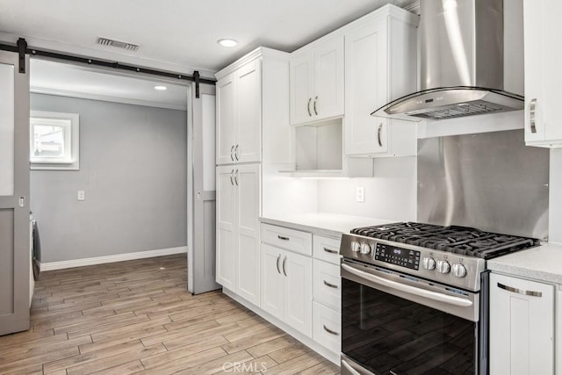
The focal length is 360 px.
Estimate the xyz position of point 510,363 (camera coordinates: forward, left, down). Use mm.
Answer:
(1457, -933, 713)

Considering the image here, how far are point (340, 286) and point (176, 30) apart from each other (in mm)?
2284

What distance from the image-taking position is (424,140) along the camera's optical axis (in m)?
2.40

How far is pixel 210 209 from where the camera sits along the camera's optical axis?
12.6 feet

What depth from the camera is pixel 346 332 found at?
214 centimetres

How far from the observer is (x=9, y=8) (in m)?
2.44

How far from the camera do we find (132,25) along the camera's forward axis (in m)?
2.74

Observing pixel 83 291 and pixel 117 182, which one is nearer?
pixel 83 291

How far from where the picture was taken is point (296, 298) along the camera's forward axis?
2.61m

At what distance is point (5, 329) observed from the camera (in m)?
2.79

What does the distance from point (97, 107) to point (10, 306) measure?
3.04 metres

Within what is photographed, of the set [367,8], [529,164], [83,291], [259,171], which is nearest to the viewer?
[529,164]

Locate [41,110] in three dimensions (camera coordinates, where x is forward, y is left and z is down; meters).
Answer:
(4.66, 3.11, -1.00)

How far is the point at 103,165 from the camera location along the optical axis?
5.09 meters

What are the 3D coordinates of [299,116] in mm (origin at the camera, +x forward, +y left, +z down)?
(3021, -152, -599)

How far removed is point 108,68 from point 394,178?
106 inches

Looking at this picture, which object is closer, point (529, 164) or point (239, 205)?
point (529, 164)

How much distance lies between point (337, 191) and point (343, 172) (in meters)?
0.57

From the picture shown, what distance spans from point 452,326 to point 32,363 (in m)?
2.62

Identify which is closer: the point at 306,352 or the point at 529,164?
the point at 529,164

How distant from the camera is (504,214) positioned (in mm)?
2014

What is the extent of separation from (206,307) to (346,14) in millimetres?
2779

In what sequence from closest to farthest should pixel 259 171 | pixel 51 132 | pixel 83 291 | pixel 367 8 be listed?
pixel 367 8 → pixel 259 171 → pixel 83 291 → pixel 51 132
